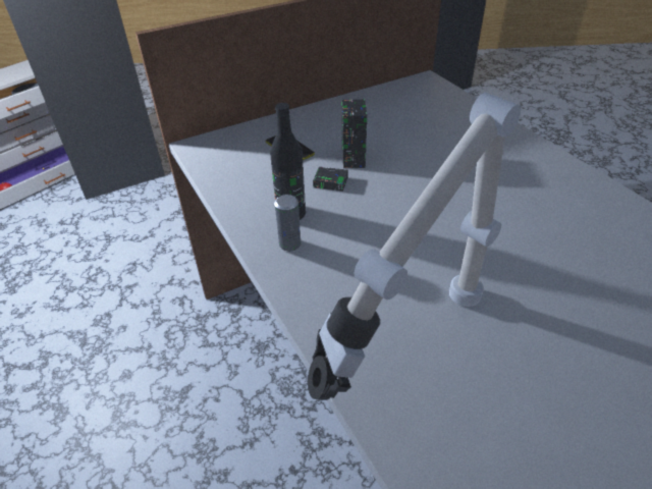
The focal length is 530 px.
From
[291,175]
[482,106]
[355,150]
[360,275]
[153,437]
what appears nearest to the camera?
[360,275]

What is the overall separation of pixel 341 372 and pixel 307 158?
34.85 inches

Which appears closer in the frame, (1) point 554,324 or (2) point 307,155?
(1) point 554,324

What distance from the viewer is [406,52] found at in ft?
6.11

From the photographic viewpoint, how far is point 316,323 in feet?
3.56

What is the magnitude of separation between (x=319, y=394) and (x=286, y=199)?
49.9 centimetres

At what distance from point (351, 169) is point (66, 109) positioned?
1510mm

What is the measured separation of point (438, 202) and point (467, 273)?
1.158ft

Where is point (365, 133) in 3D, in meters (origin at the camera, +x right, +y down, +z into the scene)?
(0.106, -0.300, 1.424)

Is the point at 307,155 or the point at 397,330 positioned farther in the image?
the point at 307,155

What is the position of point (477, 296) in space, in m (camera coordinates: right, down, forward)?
(0.314, 0.109, 1.090)

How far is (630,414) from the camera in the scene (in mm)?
921

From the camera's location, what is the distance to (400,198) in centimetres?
139.1

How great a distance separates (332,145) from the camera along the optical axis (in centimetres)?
159.2

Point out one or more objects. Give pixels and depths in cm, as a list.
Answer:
- box (330,178): 141.8 cm
- bottle (287,160): 120.3 cm
- can (287,222): 118.2 cm

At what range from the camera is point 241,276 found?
2.12 metres

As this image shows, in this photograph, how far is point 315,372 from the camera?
0.85 metres

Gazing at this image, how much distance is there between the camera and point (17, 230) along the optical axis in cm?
244.3
